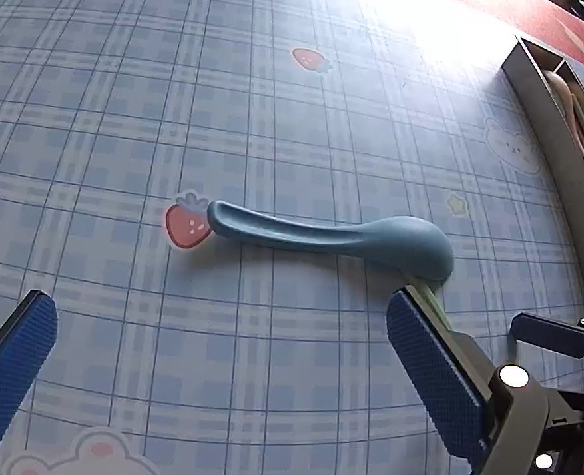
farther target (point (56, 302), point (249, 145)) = point (249, 145)
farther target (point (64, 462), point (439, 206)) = point (439, 206)
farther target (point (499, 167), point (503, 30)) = point (503, 30)
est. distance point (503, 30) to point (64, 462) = 580mm
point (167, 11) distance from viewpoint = 260mm
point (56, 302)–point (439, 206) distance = 226mm
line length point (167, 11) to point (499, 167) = 284mm
